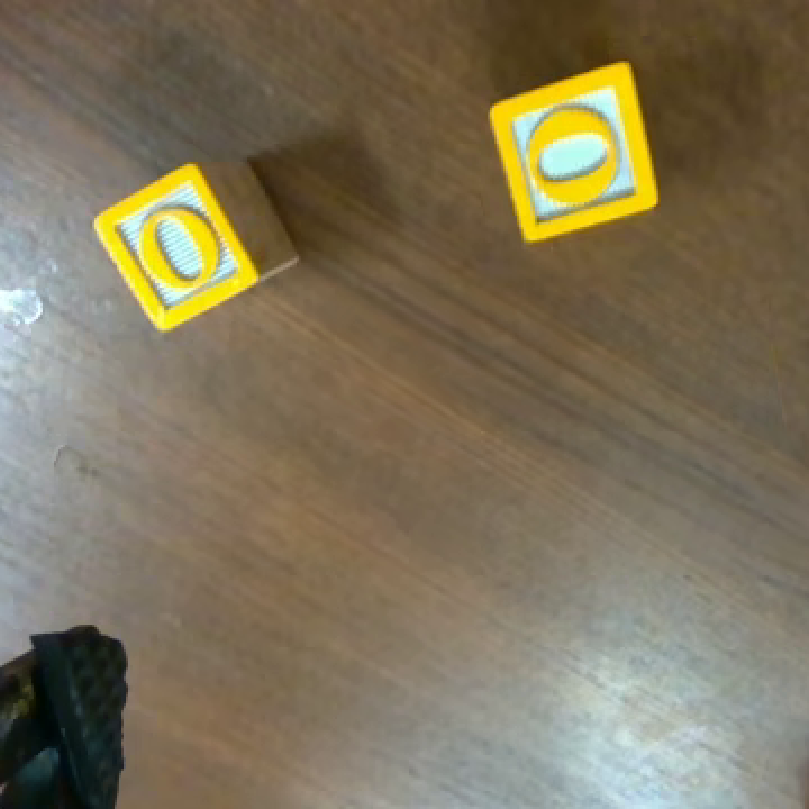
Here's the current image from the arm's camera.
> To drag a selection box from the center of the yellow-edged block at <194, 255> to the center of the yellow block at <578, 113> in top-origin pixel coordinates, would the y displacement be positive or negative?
Negative.
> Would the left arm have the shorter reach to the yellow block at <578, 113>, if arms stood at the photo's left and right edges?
No.
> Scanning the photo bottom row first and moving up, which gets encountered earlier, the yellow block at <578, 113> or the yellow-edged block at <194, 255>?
The yellow-edged block.
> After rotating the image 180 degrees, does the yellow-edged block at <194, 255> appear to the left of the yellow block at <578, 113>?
No.
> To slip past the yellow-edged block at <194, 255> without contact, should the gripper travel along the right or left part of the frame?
Right.
